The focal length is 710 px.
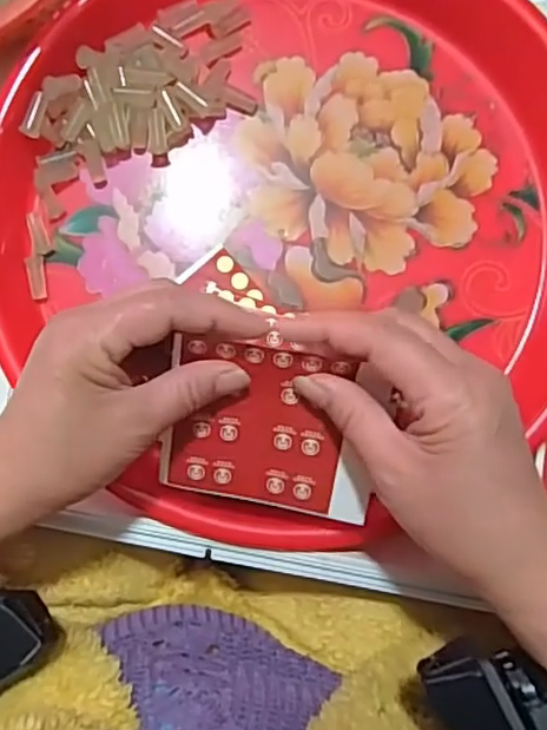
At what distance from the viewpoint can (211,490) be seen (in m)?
0.345

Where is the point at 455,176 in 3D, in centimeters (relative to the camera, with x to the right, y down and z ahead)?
(9.9, -10.7, 41.7)

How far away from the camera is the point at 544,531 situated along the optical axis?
0.289 metres

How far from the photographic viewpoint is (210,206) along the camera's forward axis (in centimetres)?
40.4

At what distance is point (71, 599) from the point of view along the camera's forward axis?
374mm

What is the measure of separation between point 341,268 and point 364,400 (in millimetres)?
125

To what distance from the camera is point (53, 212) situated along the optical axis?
0.395m

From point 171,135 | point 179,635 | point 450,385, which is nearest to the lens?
point 450,385

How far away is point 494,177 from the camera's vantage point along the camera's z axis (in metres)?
0.421

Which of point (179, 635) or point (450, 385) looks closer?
point (450, 385)

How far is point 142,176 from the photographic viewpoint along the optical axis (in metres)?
0.402

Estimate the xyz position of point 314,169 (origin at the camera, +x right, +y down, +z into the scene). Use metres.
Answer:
(0.021, -0.113, 0.411)

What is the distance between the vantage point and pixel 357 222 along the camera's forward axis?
412 mm

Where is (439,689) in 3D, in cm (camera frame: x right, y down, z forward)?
(6.1, 12.4, 29.1)

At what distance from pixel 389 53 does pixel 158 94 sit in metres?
0.136

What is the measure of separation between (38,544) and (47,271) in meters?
0.152

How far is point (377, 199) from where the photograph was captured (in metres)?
0.413

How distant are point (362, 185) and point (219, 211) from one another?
0.269 ft

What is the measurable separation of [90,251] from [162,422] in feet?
0.476

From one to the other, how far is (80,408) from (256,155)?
20.0cm

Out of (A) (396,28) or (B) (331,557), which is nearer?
(B) (331,557)

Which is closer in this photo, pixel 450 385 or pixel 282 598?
pixel 450 385

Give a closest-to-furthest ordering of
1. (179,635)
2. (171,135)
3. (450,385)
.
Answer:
1. (450,385)
2. (179,635)
3. (171,135)
